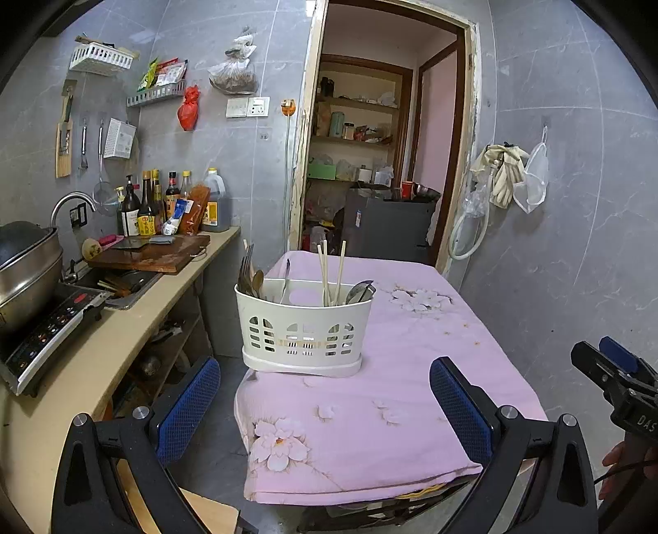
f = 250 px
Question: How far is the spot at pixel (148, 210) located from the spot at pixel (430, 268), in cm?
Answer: approx. 103.9 cm

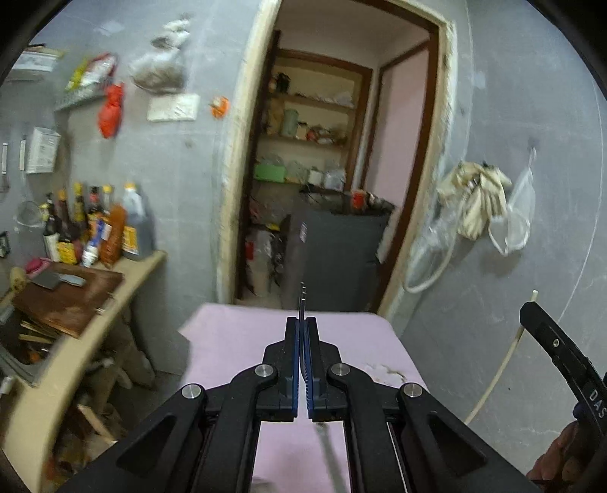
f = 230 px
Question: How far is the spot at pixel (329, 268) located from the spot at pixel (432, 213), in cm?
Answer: approx. 65.0 cm

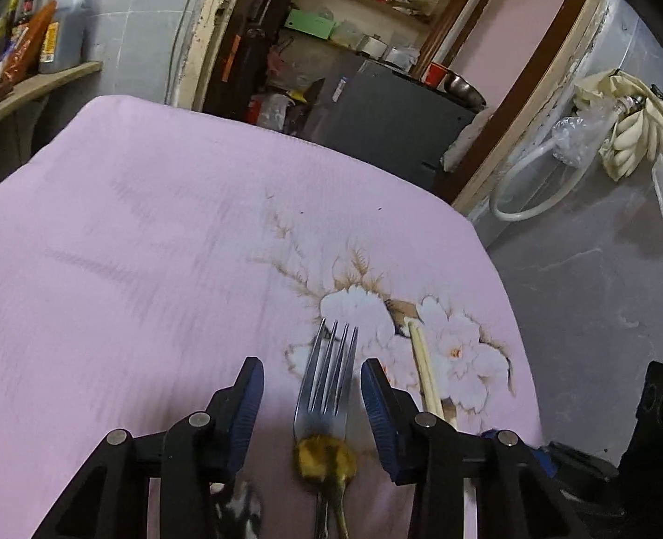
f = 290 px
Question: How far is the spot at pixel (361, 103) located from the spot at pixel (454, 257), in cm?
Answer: approx. 75.0 cm

